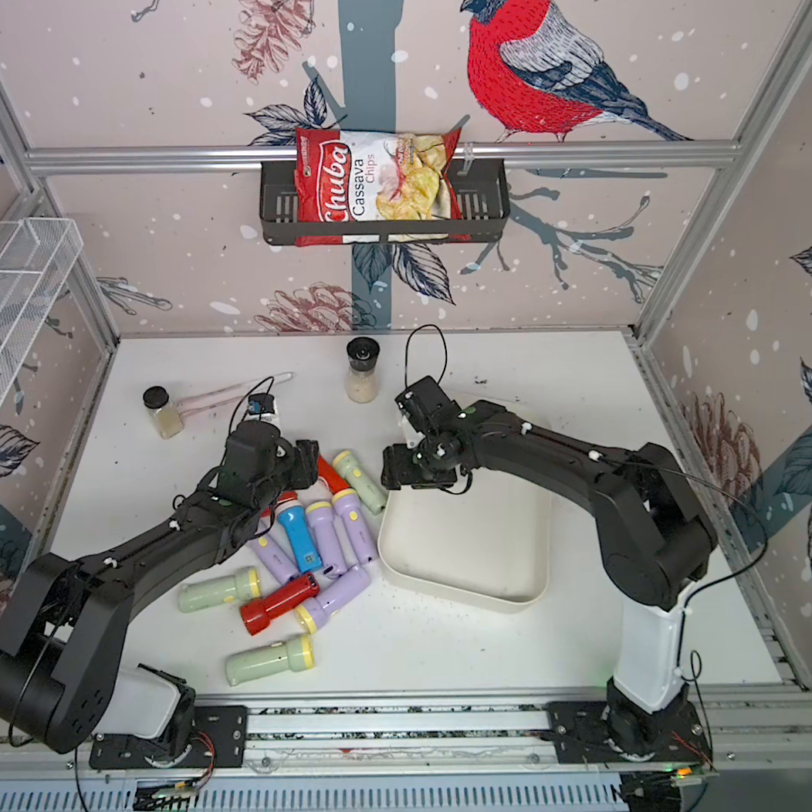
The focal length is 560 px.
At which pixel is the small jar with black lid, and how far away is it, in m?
(167, 417), 1.019 m
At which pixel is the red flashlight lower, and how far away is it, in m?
(256, 616), 0.817 m
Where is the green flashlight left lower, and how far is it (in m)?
(245, 583), 0.847 m
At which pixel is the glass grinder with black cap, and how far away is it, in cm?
(361, 352), 104.9 cm
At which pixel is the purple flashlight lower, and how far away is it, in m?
(334, 595), 0.839 m
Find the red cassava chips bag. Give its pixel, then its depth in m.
(341, 174), 0.886 m
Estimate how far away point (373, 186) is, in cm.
88.8
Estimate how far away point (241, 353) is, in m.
1.239
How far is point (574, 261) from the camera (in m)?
1.150
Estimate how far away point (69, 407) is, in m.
1.152
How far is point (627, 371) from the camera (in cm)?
118.7
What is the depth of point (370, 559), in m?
0.888
